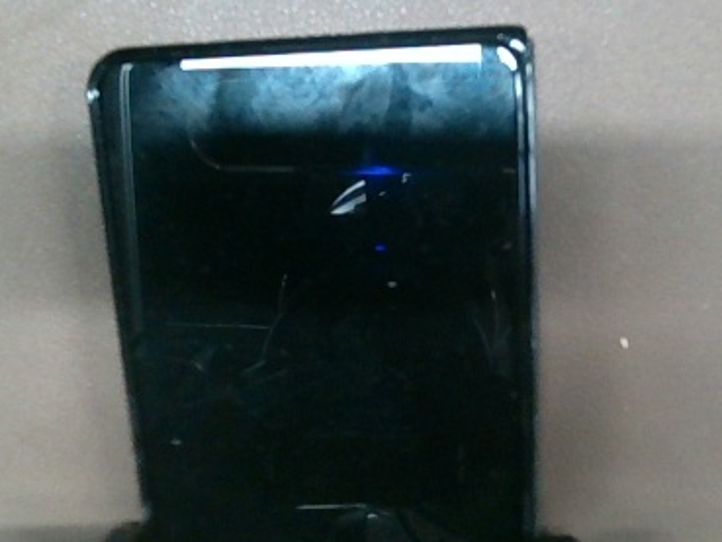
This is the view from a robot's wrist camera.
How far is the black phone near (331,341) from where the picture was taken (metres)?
Maybe 0.125 metres.
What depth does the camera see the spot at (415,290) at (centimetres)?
12.3 centimetres.
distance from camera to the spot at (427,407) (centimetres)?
Depth: 12.7 centimetres.
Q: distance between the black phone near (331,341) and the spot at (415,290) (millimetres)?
Approximately 16 millimetres.
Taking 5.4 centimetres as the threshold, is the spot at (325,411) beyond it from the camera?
Yes
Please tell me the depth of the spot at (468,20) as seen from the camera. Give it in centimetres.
It's roughly 12.7 centimetres from the lens.
